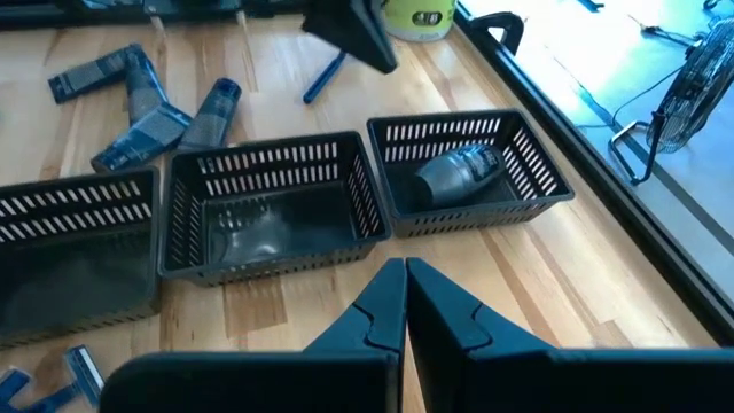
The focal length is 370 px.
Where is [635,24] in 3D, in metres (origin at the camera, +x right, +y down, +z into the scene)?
(1.781, -1.245, 2.515)

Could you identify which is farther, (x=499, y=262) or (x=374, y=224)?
(x=499, y=262)

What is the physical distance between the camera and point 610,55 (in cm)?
223.2

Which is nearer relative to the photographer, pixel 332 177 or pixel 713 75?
pixel 332 177

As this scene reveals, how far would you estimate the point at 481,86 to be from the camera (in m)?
0.466

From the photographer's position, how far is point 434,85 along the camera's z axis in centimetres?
45.8

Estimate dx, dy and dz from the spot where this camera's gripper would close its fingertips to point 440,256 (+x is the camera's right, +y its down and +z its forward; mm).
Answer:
(45, 23, 205)

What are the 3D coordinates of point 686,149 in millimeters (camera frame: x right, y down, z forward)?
(1472, -272, 1743)

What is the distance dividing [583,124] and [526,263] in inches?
70.51

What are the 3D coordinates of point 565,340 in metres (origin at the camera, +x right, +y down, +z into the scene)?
(0.144, 0.100, 0.279)

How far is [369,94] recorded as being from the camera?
0.436 meters

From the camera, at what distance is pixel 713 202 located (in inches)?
61.34

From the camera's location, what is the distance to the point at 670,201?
5.040 ft

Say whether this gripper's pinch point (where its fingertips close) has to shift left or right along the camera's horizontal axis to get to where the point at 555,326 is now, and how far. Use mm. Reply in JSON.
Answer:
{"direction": "right", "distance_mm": 128}

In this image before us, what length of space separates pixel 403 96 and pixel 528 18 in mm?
2478

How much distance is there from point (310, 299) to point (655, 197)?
5.762 feet

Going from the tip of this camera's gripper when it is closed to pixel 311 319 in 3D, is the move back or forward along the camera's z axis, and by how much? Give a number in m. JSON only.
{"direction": "forward", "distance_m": 0.163}

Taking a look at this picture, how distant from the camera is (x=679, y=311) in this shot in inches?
11.83

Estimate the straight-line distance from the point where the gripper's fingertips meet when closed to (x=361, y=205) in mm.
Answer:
200

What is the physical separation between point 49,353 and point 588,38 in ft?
9.412

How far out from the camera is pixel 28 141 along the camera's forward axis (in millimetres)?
348

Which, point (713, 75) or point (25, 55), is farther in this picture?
point (713, 75)

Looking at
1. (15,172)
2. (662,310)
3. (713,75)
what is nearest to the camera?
(662,310)

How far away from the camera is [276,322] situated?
0.269m

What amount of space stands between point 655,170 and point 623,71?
815mm

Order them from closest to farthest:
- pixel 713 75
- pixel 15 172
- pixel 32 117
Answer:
pixel 15 172, pixel 32 117, pixel 713 75

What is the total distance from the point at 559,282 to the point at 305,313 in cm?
20.7
